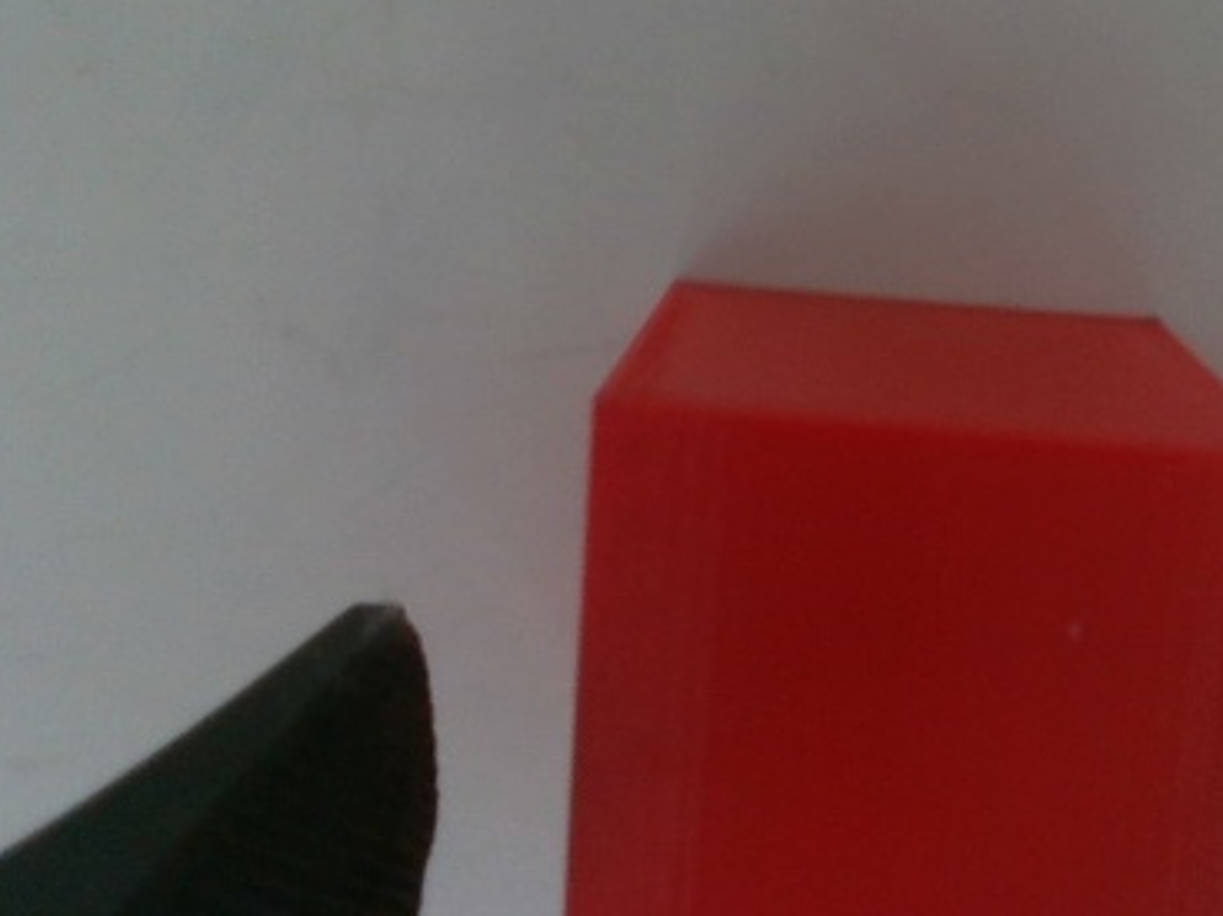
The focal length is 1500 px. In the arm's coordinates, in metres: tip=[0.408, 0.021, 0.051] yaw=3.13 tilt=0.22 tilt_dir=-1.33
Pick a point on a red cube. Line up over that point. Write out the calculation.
Red cube: pixel (944, 504)
Going straight down, the gripper lands at: (891, 715)
Offset right in the image ~ 0.004 m
Offset up in the image ~ 0.019 m
Image right, in the arm's axes = (cos(yaw), sin(yaw)) = (cos(3.13), sin(3.13)) = (-1.000, 0.012)
Image up, in the arm's axes = (-sin(yaw), cos(yaw)) = (-0.012, -1.000)
Move = offset right * image right + offset up * image up = 0.004 * (-1.000, 0.012) + 0.019 * (-0.012, -1.000) = (-0.004, -0.019) m
Target = tip + move = (0.408, 0.021) + (-0.004, -0.019) = (0.404, 0.002) m
Distance to move = sqrt((-0.004)**2 + (-0.019)**2) = 0.019 m
Lined up before moving (within 0.02 m)? 0.019 < 0.02, so yes
